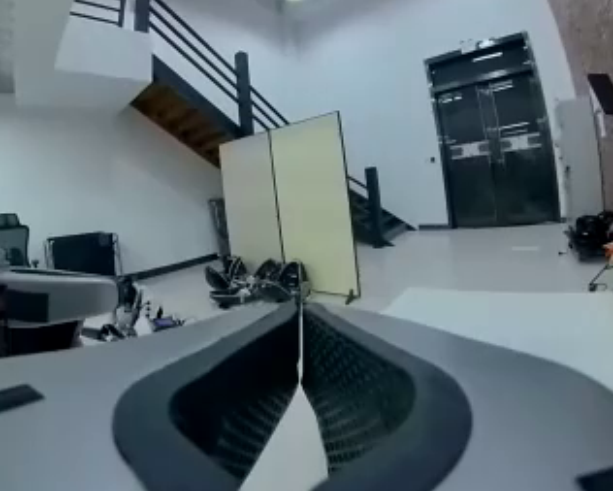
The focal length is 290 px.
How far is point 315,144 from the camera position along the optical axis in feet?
9.011

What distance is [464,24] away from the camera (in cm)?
386.3

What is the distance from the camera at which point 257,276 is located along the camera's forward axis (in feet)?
10.816

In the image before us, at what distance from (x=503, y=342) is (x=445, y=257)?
11.494 feet

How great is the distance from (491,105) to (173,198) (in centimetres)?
564.5

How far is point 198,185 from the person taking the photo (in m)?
4.760

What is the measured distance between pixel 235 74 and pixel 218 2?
7.443ft

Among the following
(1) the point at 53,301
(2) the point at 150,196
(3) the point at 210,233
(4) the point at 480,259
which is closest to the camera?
(1) the point at 53,301

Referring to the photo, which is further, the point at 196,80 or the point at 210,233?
the point at 210,233

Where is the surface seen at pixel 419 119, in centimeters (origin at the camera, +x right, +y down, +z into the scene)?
(218.8, -229.7, 495.2)

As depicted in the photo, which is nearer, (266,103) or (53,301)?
(53,301)

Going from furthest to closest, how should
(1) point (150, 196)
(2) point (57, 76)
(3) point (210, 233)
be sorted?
(3) point (210, 233), (1) point (150, 196), (2) point (57, 76)

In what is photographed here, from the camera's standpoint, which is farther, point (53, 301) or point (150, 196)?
point (150, 196)

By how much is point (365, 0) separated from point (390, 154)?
11.247 feet

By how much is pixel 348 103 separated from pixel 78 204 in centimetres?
524.9

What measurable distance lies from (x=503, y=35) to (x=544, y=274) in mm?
4090

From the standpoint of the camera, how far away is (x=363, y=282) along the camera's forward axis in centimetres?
343.1

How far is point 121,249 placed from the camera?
3.827 meters

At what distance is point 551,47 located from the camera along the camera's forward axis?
3199 mm

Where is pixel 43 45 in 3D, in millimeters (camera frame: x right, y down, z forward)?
(-2185, -1453, 1497)

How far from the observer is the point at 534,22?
3.191 m

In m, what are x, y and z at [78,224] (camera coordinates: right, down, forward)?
(-3.025, -0.121, 3.356)

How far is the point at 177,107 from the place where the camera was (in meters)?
3.557
